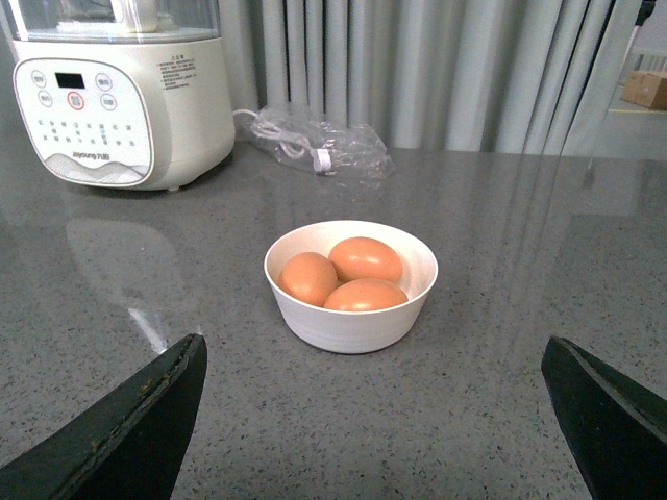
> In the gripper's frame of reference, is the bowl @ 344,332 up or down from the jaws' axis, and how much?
Shift 3.8 inches down.
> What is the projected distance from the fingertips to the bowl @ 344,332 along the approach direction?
4.7 inches.
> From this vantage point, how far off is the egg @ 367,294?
Around 10.1 inches.
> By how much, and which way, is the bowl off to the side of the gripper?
That's 0.1 inches left.
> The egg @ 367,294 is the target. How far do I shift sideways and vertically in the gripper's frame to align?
It's 0.5 inches right and 3.2 inches down.
